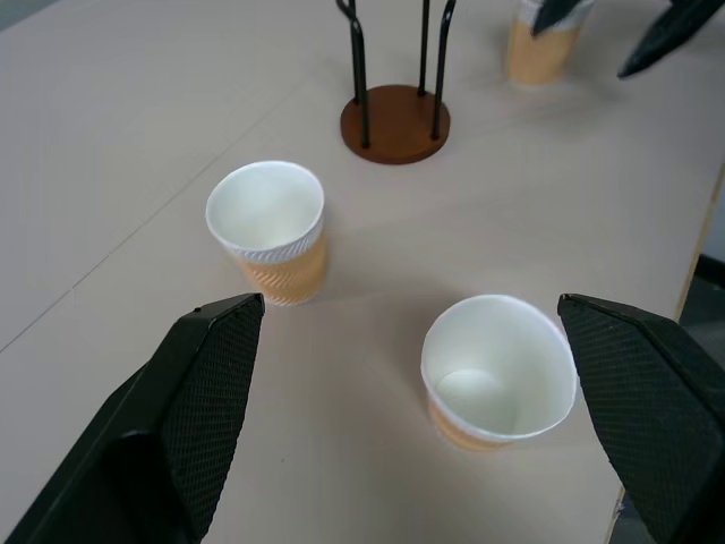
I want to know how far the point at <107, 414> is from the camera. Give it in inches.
2.4 inches
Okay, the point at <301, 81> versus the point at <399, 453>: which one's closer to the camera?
the point at <399, 453>
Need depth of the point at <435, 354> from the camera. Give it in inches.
9.7 inches
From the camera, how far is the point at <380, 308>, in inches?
13.2 inches
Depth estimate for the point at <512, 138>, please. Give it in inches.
16.3 inches
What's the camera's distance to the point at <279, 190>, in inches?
12.0 inches
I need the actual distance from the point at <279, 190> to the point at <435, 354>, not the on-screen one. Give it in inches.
6.0 inches
